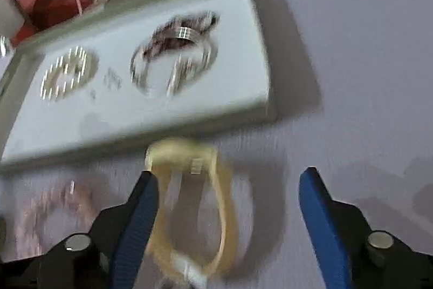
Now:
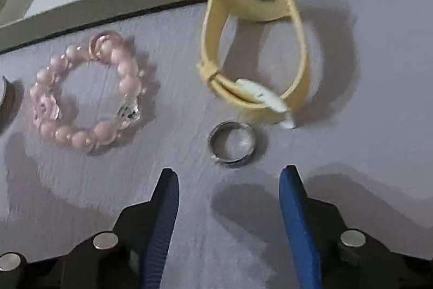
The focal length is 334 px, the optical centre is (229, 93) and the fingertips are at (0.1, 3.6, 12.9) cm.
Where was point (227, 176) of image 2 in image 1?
out of view
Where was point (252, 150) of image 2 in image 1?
out of view
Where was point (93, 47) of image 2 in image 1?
[64, 195]
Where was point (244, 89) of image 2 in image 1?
[176, 265]
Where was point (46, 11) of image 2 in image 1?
[21, 153]
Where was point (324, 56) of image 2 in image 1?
[256, 214]
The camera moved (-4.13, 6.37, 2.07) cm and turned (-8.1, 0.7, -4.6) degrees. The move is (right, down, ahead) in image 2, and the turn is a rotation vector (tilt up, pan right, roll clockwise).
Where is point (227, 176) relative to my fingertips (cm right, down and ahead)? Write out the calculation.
Same point in image 1: out of view, so can't triangulate
Depth by eye ≈ 14.3 cm
Right of the camera = (x - centre x) × depth / focal length = (227 - 229) × 14.3 / 334 = -0.1 cm
Down from the camera = (y - centre y) × depth / focal length = (176 - 93) × 14.3 / 334 = 3.6 cm
From the fingertips = (right, down, depth) - fingertips = (-0.1, 3.6, 14.3) - (0.1, 3.6, 12.9) = (-0.2, 0.0, 1.4) cm
Between the fingers? maybe
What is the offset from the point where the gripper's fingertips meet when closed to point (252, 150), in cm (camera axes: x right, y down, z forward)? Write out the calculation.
Same point in image 1: out of view, so can't triangulate
Depth by eye ≈ 14.5 cm
Right of the camera = (x - centre x) × depth / focal length = (252 - 229) × 14.5 / 334 = 1.0 cm
Down from the camera = (y - centre y) × depth / focal length = (150 - 93) × 14.5 / 334 = 2.5 cm
From the fingertips = (right, down, depth) - fingertips = (1.0, 2.5, 14.5) - (0.1, 3.6, 12.9) = (0.9, -1.1, 1.6) cm
Between the fingers? no
